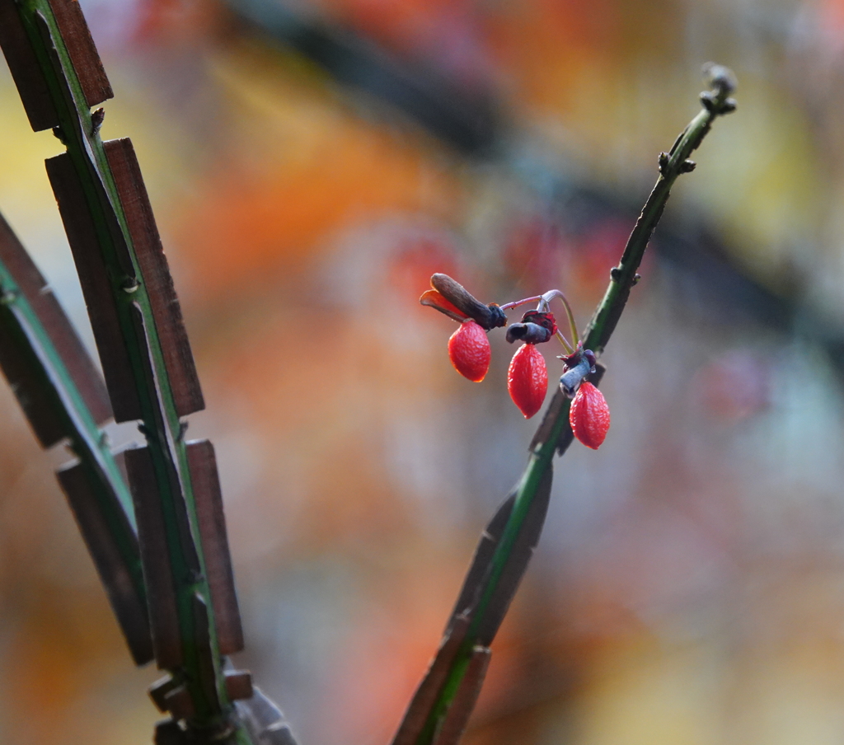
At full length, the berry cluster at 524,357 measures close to 20 mm.
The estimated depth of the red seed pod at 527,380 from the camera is 93 mm.
